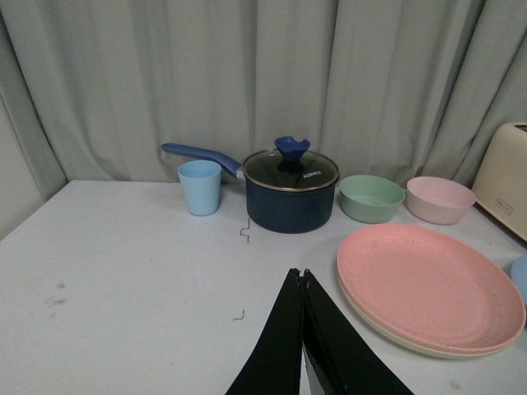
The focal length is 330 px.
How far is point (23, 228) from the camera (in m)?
0.562
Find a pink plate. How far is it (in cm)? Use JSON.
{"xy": [434, 295], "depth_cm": 43.2}
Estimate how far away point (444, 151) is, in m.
0.637
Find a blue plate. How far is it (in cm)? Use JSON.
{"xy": [519, 273], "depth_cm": 45.2}
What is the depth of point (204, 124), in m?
0.615
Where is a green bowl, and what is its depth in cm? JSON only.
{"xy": [359, 205], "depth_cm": 57.9}
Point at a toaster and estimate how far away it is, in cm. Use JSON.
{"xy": [500, 184], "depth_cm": 58.7}
